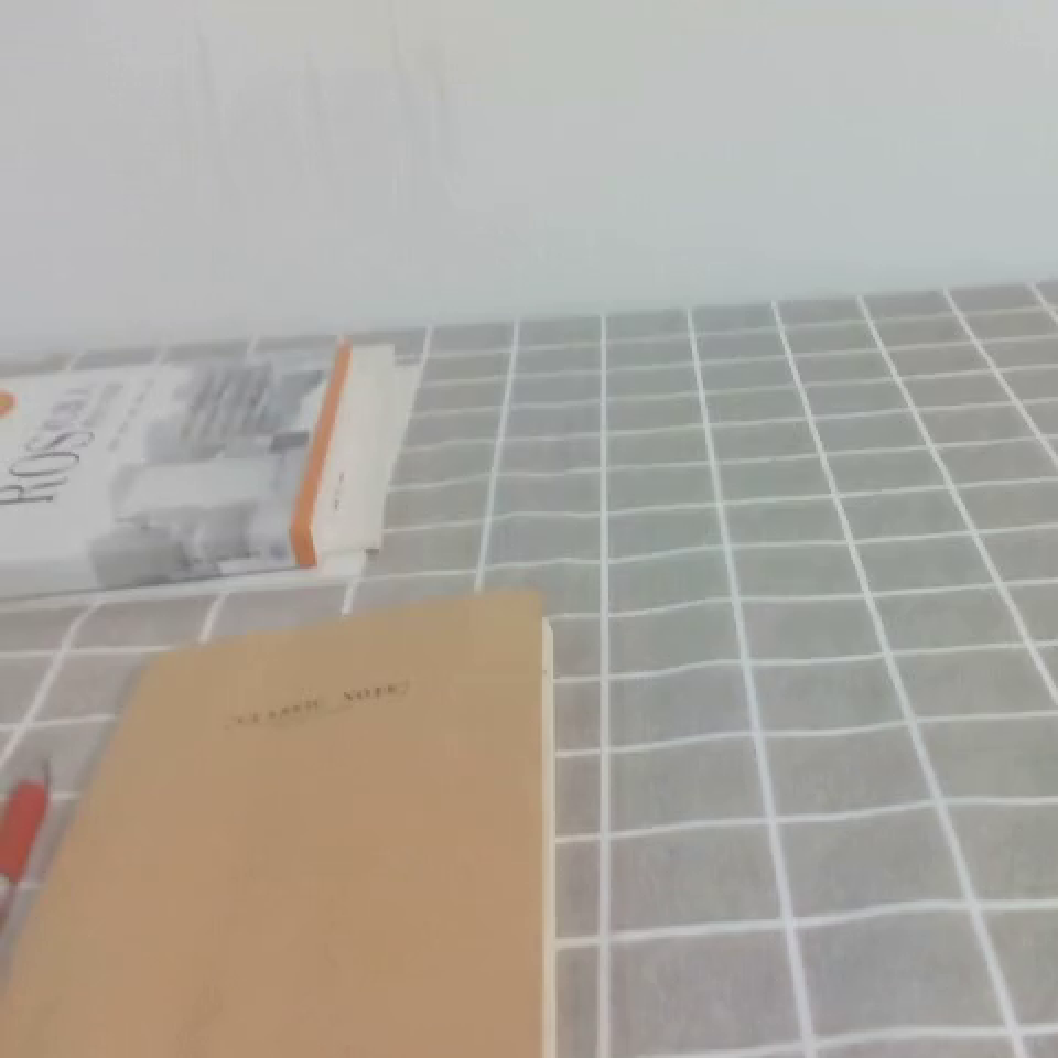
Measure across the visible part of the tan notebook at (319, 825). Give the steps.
True size ≈ 13.8 cm
Edge pixels: (71, 825), (549, 825)
Size in pixels = 549 - 71 = 478 px
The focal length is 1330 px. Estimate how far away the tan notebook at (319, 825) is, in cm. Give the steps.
Distance from the camera = focal length × true size / size in pixels = 1330 × 13.8 / 478 = 38.4 cm
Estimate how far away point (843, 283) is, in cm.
73.9
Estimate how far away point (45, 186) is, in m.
0.692
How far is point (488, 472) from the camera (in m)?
0.572
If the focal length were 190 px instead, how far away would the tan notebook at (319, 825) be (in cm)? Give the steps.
Distance from the camera = focal length × true size / size in pixels = 190 × 13.8 / 478 = 5.5 cm
